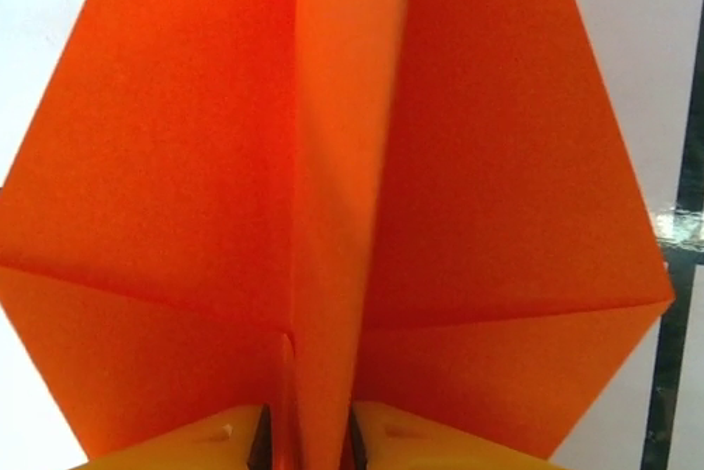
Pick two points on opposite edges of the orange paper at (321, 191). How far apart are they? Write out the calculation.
Actual span ~ 10.5 cm
Edge pixels: (1, 300), (606, 96)
Span in pixels = sqrt((606 - 1)**2 + (300 - 96)**2) = 638 px
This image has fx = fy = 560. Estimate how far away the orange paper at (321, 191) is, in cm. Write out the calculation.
Distance = focal length * actual span / span in pixels = 560 * 10.5 / 638 = 9.2 cm
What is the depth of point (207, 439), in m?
0.076
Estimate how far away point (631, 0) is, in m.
0.085
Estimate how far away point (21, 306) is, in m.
0.095
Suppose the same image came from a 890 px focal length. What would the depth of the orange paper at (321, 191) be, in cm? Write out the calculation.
Distance = focal length * actual span / span in pixels = 890 * 10.5 / 638 = 14.6 cm
